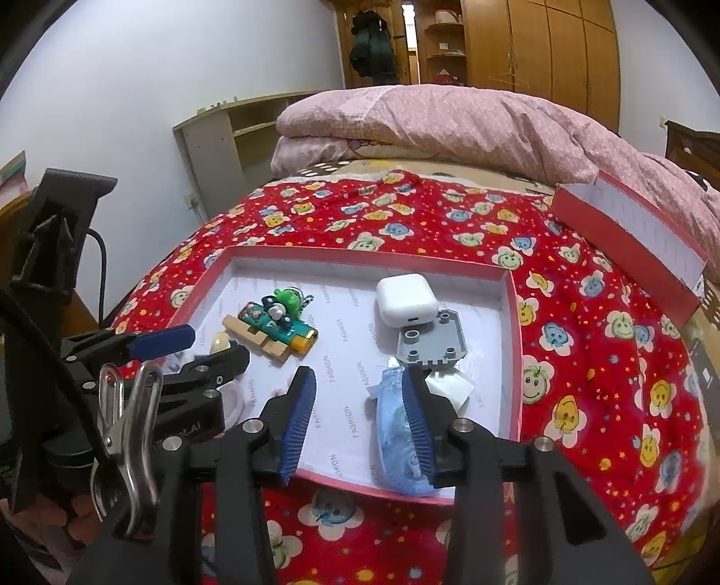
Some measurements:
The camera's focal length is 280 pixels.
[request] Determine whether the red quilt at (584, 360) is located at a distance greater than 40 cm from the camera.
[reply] No.
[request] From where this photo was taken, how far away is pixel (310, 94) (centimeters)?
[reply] 148 cm.
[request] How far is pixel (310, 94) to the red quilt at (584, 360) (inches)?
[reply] 80 in.
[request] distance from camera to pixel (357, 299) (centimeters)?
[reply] 24 cm.
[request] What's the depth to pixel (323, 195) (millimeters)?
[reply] 452 mm.
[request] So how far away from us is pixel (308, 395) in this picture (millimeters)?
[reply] 108 mm.
